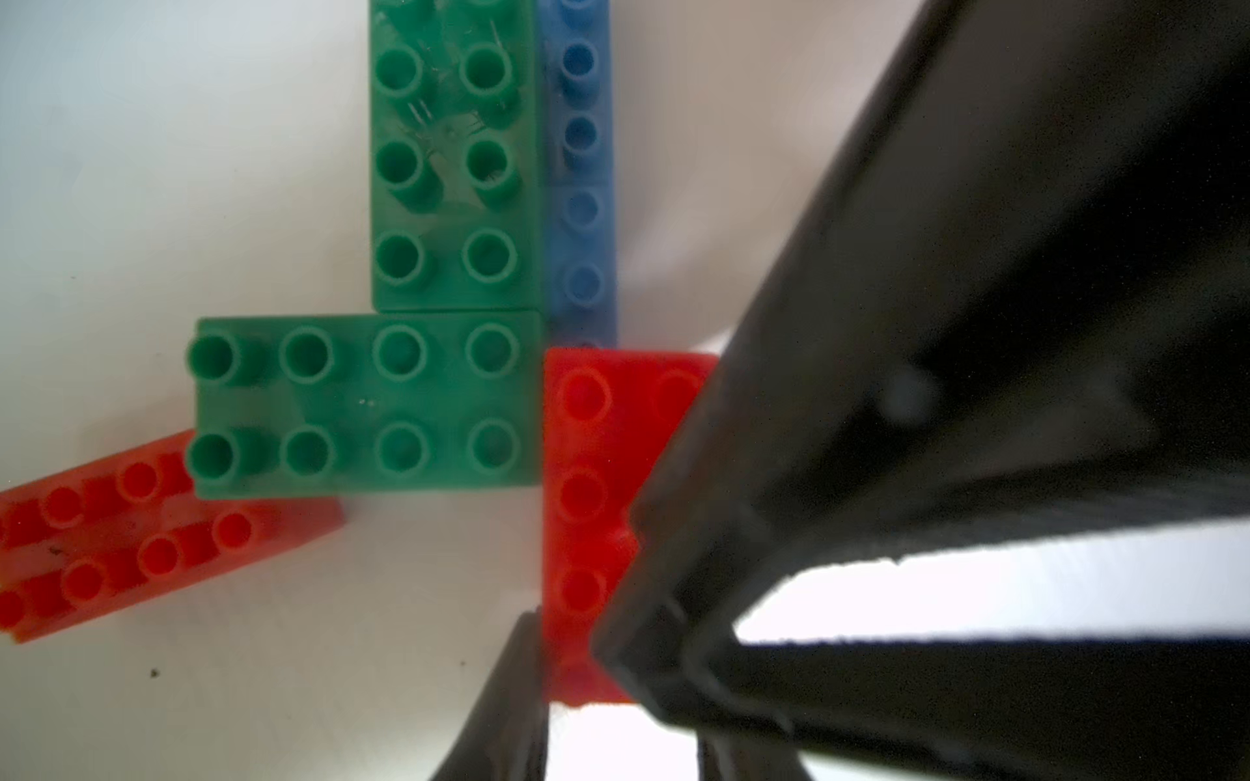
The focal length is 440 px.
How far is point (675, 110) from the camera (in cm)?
11.9
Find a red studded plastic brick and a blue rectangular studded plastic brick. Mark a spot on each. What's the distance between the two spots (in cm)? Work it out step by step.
Red studded plastic brick: pixel (111, 535), depth ≈ 9.8 cm
Blue rectangular studded plastic brick: pixel (588, 166), depth ≈ 11.0 cm
Gap in the image plane ≈ 13.6 cm
Depth gap = 11.0 − 9.8 = 1.2 cm
Total distance = √(gap in the image plane² + depth gap²) = √(13.6² + 1.2²) = 13.7 cm
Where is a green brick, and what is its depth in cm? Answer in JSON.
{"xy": [353, 402], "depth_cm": 8.8}
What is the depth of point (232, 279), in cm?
11.5
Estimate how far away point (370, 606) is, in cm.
11.7
